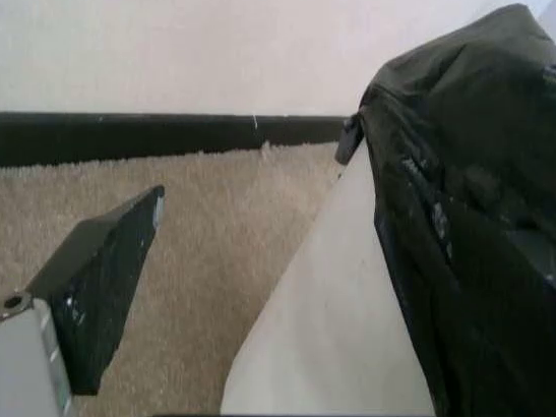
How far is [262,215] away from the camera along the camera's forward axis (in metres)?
0.513

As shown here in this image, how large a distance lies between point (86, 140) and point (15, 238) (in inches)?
4.32

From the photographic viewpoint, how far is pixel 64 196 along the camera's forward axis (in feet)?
1.151

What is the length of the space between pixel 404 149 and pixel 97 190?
14.11 inches

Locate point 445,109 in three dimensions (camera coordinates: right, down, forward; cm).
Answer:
(6.8, -3.1, 13.6)

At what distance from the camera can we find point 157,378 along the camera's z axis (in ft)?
1.022

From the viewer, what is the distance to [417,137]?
0.139m

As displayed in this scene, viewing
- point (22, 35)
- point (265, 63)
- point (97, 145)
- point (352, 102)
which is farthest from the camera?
point (352, 102)

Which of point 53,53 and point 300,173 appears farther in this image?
point 300,173

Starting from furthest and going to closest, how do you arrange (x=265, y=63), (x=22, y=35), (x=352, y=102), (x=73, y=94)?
(x=352, y=102), (x=265, y=63), (x=73, y=94), (x=22, y=35)

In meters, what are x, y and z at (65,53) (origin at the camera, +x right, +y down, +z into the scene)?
(-0.208, -0.113, 0.303)

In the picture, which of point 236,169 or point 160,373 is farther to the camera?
point 236,169

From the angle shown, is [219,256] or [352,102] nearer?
[219,256]

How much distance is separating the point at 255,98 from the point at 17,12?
12.37 inches

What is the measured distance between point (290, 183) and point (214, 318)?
10.39 inches

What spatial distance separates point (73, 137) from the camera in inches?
14.09

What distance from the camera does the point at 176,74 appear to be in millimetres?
397

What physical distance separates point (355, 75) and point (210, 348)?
0.483 metres

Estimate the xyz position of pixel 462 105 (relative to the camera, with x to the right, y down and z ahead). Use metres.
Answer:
(0.073, -0.031, 0.131)

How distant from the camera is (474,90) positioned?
0.425 feet

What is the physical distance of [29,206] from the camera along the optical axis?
32.5 centimetres

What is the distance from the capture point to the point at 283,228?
52.2 cm

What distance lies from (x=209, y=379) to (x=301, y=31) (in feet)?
1.222
